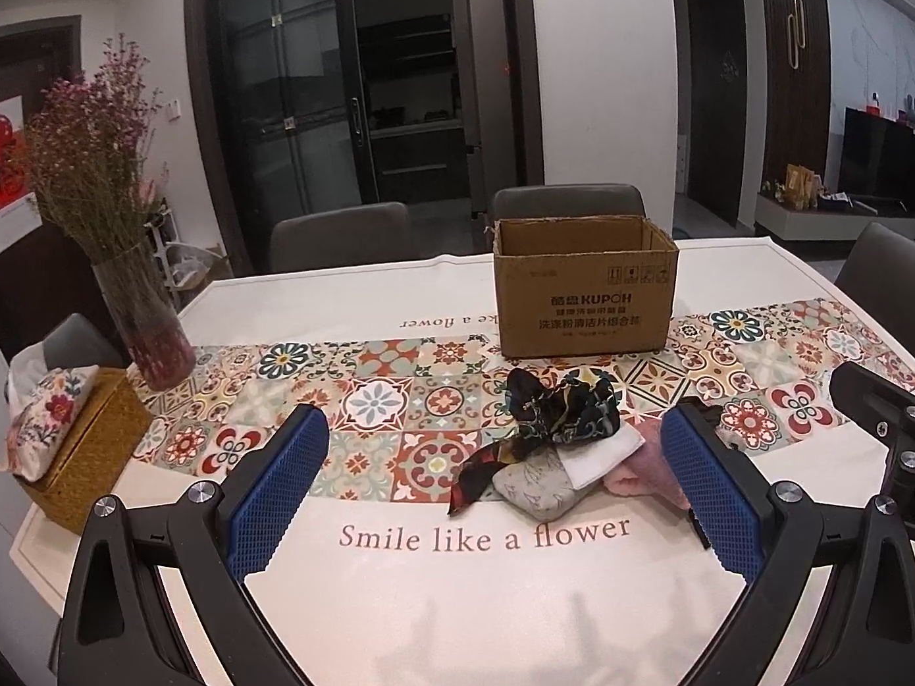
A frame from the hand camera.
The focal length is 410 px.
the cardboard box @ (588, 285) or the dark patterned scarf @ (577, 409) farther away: cardboard box
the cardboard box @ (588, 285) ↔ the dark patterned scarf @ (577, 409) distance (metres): 0.17
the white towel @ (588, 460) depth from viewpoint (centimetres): 35
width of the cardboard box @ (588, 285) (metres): 0.23
